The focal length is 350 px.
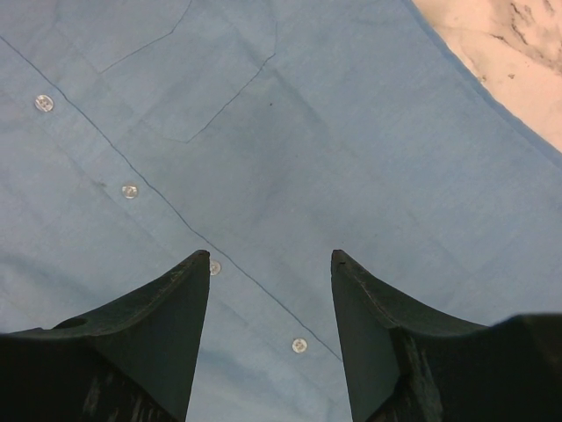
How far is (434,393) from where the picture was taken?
0.180 feet

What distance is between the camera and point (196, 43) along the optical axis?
0.795 feet

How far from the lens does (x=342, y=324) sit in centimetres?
11.9

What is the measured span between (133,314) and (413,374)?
0.062 metres

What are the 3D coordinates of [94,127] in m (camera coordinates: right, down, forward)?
(-0.141, -0.063, 0.254)

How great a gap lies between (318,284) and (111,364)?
21.2 cm

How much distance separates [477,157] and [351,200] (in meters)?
0.094

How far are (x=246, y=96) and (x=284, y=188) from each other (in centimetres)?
7.1

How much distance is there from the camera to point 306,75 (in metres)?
0.243

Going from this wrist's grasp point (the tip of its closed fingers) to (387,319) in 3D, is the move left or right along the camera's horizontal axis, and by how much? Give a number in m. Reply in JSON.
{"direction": "right", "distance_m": 0.029}

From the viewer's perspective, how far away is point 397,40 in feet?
0.786

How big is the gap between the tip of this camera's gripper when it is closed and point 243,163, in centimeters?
12.1

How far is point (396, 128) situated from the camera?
0.805ft

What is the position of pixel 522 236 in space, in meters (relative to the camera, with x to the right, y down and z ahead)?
(0.177, 0.018, 0.252)

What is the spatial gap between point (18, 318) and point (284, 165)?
24.3 cm

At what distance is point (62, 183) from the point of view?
0.855 feet

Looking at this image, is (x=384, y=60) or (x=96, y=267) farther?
(x=96, y=267)

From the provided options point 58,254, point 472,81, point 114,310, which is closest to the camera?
point 114,310

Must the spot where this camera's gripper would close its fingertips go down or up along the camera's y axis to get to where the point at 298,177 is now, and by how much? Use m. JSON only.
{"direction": "up", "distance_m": 0.046}

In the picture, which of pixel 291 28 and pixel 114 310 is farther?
pixel 291 28

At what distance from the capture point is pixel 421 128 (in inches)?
9.64

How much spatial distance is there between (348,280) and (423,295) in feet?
0.597

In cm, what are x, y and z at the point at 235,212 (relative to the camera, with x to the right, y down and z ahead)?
(-3.6, 0.0, 26.0)

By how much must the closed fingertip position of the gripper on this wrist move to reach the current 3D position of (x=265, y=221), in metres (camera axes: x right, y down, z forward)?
(-0.007, -0.013, 0.111)

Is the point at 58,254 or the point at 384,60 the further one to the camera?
the point at 58,254

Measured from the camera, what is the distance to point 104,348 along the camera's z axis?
6.1 centimetres

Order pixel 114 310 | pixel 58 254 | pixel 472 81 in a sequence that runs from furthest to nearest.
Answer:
1. pixel 58 254
2. pixel 472 81
3. pixel 114 310
